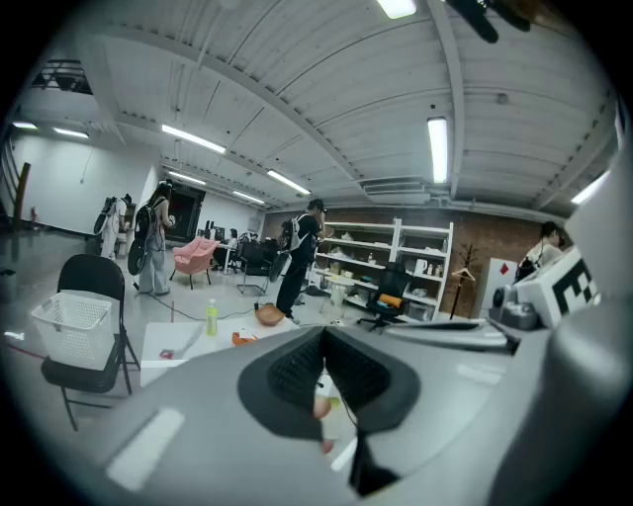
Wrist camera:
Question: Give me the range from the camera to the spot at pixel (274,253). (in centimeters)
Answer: Close to 477.9 centimeters.

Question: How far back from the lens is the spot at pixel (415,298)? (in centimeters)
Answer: I'd estimate 229.0 centimeters.

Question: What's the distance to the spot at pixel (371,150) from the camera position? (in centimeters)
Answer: The spot at pixel (371,150) sits about 215.5 centimeters away.

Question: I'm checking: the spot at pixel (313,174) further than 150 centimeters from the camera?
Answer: Yes.

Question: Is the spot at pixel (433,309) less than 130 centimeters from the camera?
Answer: No.

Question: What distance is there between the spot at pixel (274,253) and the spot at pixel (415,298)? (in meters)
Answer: Around 4.131 meters.

